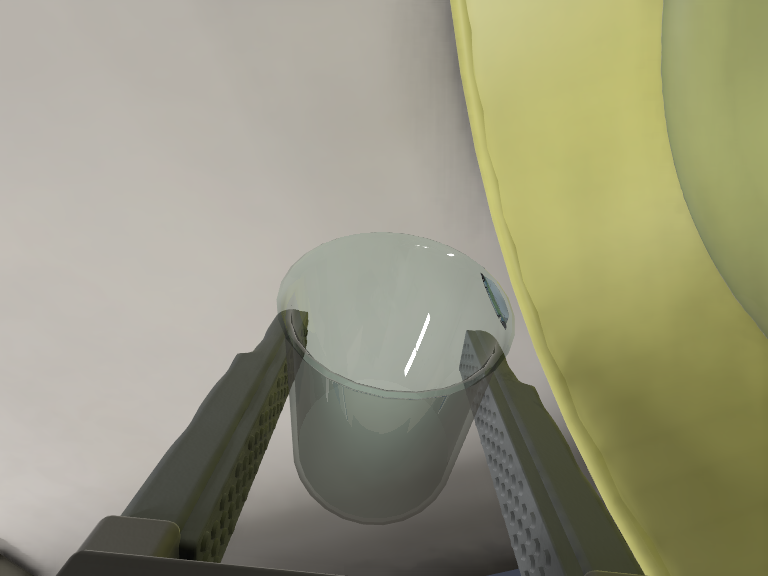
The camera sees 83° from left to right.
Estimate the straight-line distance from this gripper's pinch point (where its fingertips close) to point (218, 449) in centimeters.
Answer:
8.7

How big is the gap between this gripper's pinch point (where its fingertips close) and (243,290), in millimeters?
205

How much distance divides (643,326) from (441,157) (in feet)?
0.526

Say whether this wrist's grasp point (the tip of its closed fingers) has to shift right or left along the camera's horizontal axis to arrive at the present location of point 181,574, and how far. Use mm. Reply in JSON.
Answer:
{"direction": "left", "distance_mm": 25}

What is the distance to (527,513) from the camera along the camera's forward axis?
0.293ft

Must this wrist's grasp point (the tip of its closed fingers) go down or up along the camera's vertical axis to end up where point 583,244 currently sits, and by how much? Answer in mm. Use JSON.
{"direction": "up", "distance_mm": 46}

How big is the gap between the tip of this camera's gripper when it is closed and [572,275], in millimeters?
148

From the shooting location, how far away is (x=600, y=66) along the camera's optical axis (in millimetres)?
238

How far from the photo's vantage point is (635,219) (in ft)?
0.827

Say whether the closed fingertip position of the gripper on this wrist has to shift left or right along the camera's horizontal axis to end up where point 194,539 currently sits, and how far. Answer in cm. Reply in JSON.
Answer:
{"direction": "left", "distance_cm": 3.1}

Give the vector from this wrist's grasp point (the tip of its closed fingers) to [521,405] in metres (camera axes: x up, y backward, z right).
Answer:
(-0.012, 0.050, 0.036)

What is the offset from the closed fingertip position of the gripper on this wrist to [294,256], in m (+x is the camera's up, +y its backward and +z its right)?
(0.043, -0.160, -0.067)

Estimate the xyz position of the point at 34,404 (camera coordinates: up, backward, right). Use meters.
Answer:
(-0.103, -0.385, -0.308)

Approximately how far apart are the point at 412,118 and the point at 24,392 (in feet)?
1.297

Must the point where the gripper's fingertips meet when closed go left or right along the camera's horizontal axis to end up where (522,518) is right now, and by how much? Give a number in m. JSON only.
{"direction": "right", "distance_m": 0.028}

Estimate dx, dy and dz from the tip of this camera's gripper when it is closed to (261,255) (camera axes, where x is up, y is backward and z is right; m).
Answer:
(0.044, -0.157, -0.091)

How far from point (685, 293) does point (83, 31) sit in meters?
0.360

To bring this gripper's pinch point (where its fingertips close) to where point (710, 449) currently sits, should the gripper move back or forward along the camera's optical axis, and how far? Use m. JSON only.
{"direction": "forward", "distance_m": 0.028}

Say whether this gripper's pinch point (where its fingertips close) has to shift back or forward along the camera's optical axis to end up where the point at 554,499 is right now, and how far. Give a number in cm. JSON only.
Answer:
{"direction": "back", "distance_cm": 8.1}

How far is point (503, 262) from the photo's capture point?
34.3cm
